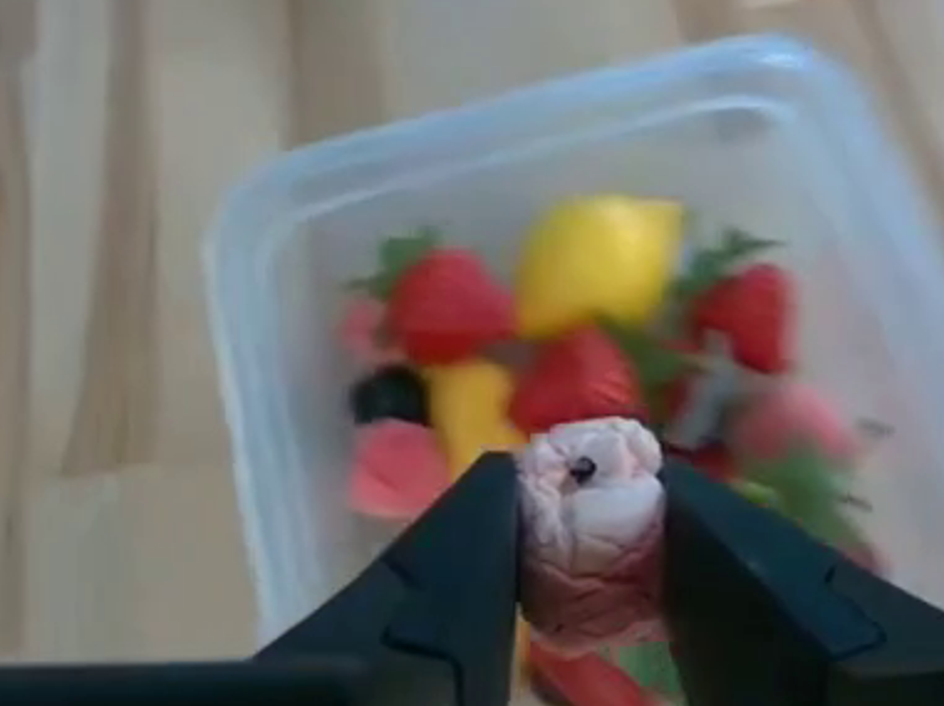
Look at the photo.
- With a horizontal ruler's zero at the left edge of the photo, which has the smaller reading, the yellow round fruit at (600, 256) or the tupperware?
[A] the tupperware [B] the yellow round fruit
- A
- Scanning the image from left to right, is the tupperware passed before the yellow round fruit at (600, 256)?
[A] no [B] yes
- B
